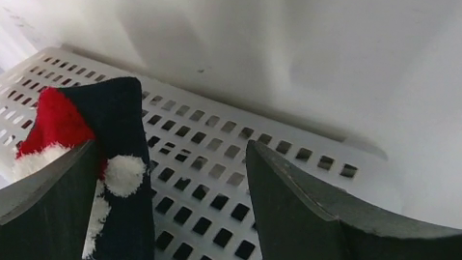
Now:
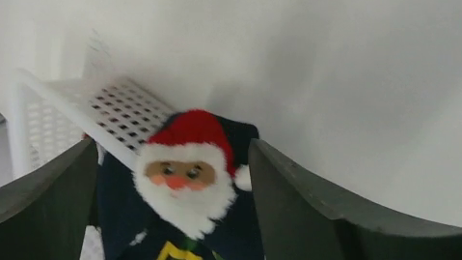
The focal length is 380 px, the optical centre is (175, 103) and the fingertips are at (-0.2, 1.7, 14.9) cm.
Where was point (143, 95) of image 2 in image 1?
[72, 59]
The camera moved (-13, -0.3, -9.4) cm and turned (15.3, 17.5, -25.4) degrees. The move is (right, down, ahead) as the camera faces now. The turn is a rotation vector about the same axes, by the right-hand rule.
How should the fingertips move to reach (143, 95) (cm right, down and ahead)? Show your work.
Same point in image 1: (72, 59)
Lens distortion: small
Without the rotation = (72, 59) rotated by (-15.3, -17.5, 25.4) degrees = (-52, 86)
Shift in x = -52 - 143 = -195 px
Pixels from centre = -52 - 175 = -227 px
Depth = (focal length · move right - pixels from centre · move ahead) / shift = (380 · (-13) - (-227) · (-9.4)) / (-195) = (-4940 - 2133.8) / (-195) = -7073.8 / (-195) = 36.3 cm
Right of the camera = (x - centre x) · depth / focal length = (143 - 175) · 36.3 / 380 = -3.1 cm
Down from the camera = (y - centre y) · depth / focal length = (95 - 103) · 36.3 / 380 = -0.8 cm
Offset = (right, down, depth) - fingertips = (-3.1, -0.8, 36.3) - (-0.2, 1.7, 14.9) = (-2.9, -2.5, 21.4) cm
Would the fingertips close on that exact spot? no
